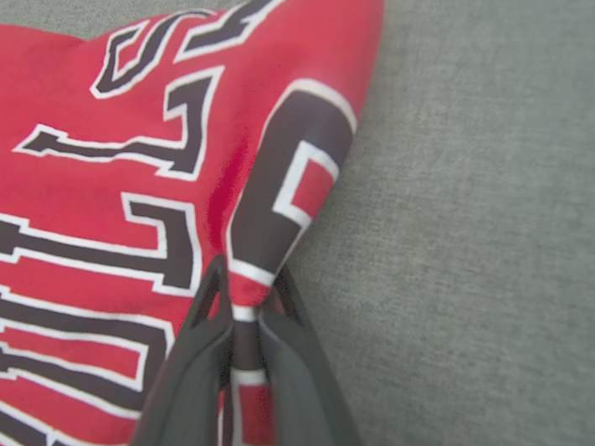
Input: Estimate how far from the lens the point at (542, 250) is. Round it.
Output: ~9 cm
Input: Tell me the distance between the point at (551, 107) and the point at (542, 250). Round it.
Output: ~3 cm
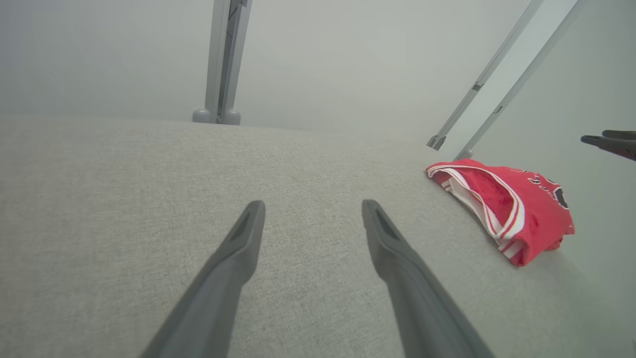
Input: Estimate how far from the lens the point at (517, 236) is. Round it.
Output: ~28 cm
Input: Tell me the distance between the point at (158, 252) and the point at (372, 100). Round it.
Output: ~80 cm
